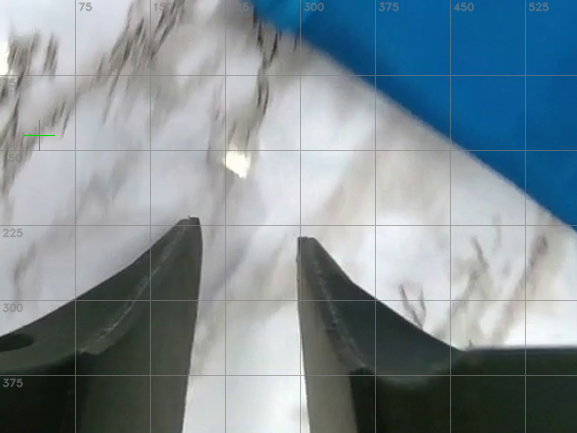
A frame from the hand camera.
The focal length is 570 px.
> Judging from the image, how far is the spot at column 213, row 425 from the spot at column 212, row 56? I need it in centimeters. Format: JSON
{"estimate_cm": 11.7}
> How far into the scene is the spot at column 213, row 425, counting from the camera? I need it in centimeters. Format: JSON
{"estimate_cm": 18.6}
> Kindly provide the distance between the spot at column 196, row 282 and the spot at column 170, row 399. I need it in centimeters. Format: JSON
{"estimate_cm": 3.8}
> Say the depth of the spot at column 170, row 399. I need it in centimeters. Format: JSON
{"estimate_cm": 13.0}
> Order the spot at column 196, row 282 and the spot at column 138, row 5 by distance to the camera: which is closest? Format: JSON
{"estimate": "spot at column 138, row 5"}
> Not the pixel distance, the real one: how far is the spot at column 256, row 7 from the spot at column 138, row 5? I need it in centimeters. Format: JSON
{"estimate_cm": 3.0}
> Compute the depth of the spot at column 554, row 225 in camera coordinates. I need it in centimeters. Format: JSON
{"estimate_cm": 21.4}
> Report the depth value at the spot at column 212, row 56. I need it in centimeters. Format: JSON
{"estimate_cm": 14.9}
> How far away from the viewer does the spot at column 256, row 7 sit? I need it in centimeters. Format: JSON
{"estimate_cm": 13.9}
